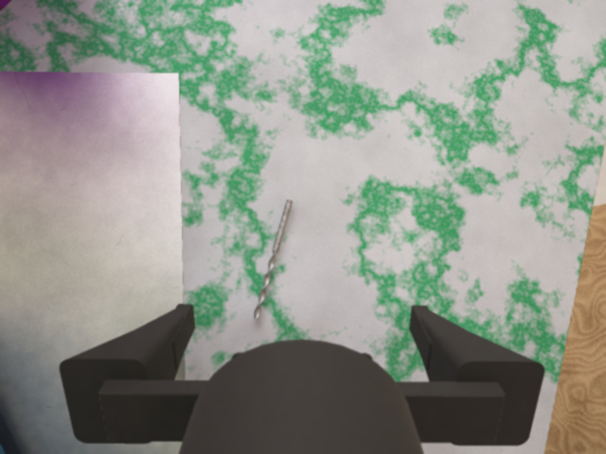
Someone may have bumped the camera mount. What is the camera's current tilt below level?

79 degrees

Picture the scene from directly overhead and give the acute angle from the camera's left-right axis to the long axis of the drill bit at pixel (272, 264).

74 degrees

